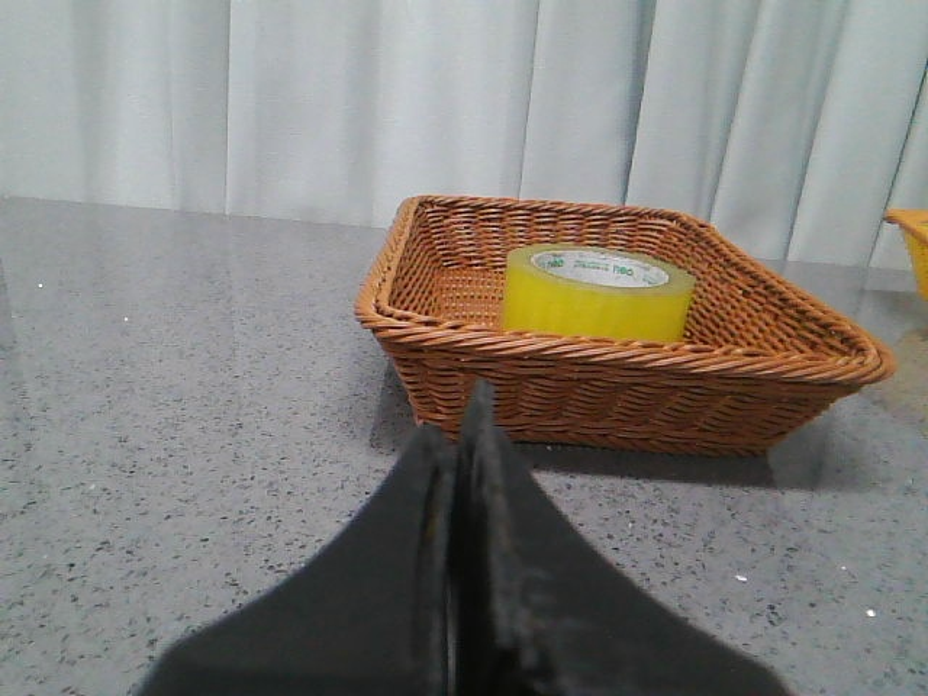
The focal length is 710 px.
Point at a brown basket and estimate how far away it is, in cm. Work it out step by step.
Location: (609, 383)
Endpoints: (355, 310), (882, 345)
Size in pixels = √((882 - 355)² + (345 - 310)²) = 528 px
Physical size ≈ 23.9 cm
Distance = focal length · physical size / size in pixels = 710 · 23.9 / 528 = 32.1 cm
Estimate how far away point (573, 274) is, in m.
0.466
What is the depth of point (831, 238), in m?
0.794
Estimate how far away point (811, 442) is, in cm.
37.4
